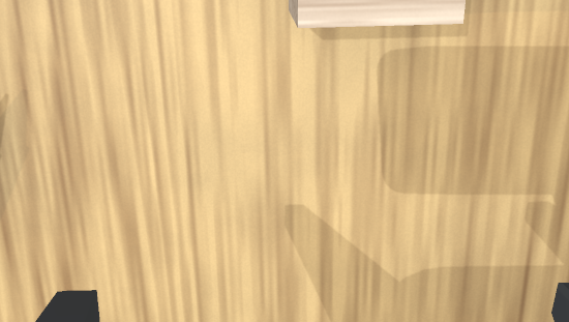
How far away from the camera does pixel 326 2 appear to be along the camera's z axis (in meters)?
0.181

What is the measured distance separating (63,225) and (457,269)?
154 mm

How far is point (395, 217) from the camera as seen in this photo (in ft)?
0.806

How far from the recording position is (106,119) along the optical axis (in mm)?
222

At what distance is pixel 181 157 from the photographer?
0.753 feet

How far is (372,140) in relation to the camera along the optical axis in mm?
233

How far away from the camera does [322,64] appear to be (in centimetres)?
22.0

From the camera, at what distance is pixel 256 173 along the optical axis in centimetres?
23.4

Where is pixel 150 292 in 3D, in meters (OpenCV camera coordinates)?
(-0.054, 0.053, 0.251)

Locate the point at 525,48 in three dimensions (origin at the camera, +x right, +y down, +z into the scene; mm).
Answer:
(82, -39, 224)

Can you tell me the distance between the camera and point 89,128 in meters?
0.223

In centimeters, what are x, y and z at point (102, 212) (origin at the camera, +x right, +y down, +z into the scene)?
(-6.9, 2.0, 23.6)

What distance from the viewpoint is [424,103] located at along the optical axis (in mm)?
229

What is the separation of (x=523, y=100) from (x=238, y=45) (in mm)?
103
